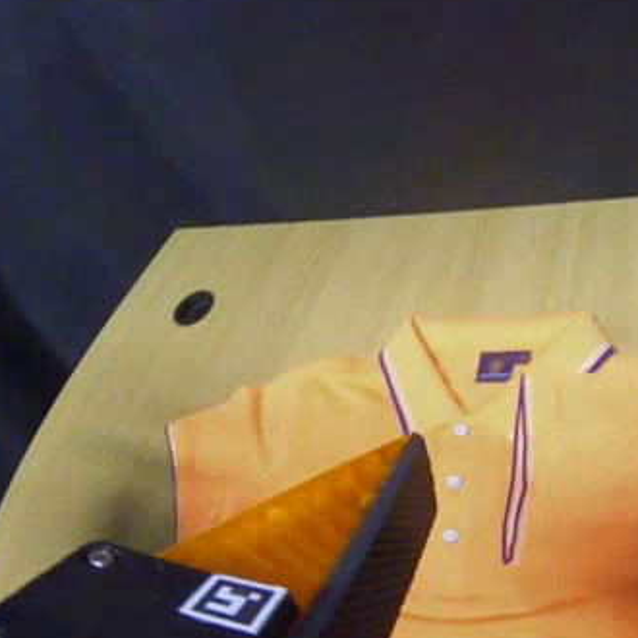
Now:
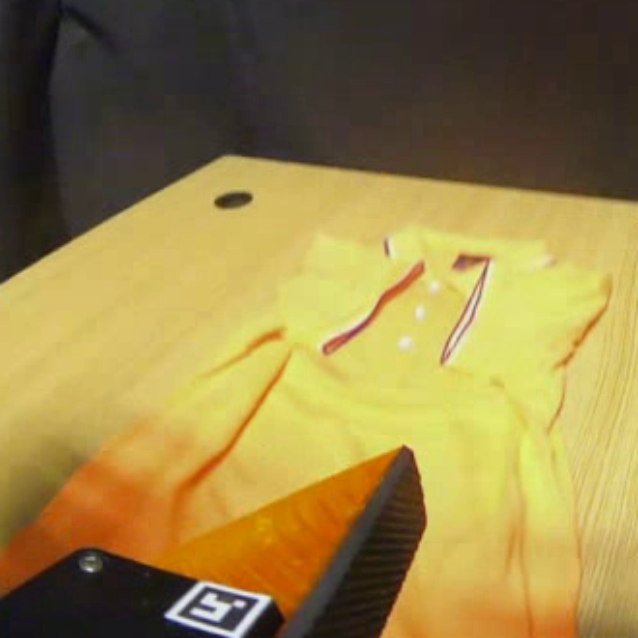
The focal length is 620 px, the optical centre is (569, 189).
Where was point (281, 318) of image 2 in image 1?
hidden
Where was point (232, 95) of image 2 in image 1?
[160, 168]
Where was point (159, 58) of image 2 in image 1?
[57, 149]
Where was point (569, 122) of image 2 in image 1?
[585, 120]
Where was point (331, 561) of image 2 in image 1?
on the gripper
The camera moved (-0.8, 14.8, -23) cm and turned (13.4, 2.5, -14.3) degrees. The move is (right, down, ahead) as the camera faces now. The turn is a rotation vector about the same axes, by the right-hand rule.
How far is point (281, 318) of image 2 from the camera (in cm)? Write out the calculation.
Match in image 1: hidden, so can't triangulate
Estimated depth ≈ 44.2 cm
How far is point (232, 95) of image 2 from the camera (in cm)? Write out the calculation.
Match in image 1: (160, 168)
Lens distortion: too large to triangulate
Estimated depth ≈ 85.5 cm
